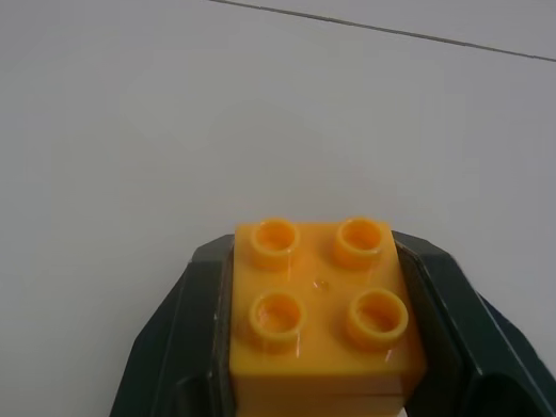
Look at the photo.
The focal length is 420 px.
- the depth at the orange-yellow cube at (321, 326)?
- around 0.071 m
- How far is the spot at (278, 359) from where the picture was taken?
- around 0.066 m
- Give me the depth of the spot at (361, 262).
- around 0.078 m
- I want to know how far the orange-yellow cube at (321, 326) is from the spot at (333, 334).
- around 0.002 m
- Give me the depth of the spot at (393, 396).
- around 0.072 m
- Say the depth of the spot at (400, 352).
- around 0.067 m
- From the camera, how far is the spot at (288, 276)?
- around 0.078 m
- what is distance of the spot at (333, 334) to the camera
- around 0.070 m
